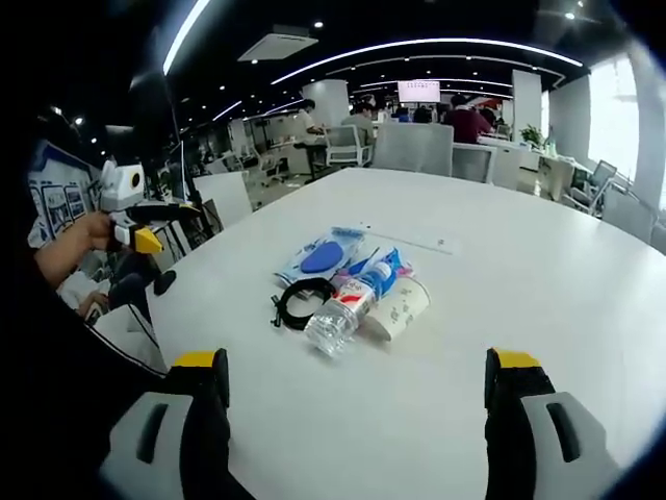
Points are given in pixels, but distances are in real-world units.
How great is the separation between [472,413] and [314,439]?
20.7 centimetres

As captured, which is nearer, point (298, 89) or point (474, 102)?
point (474, 102)

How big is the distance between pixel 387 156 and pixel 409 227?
2.498ft

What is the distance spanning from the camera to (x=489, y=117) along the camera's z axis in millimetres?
3618

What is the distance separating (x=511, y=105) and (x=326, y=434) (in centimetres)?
602.6

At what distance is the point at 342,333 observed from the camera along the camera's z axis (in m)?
0.306

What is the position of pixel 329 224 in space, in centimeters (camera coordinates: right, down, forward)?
(-6.2, -9.2, 66.5)

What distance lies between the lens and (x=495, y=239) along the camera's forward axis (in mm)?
497

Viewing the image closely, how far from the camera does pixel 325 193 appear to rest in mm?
919

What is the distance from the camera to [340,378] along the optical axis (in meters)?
0.278

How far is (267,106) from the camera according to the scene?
4.949 metres

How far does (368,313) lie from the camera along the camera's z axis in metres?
0.309

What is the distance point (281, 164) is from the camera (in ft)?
14.597

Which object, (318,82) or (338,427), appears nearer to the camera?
(338,427)

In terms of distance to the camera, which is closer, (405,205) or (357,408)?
(357,408)

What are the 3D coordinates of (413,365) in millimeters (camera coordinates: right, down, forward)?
(92, 158, 279)

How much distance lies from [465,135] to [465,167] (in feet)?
3.731

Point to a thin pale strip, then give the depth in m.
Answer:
(401, 239), 0.547 m

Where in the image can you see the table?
(542,272)
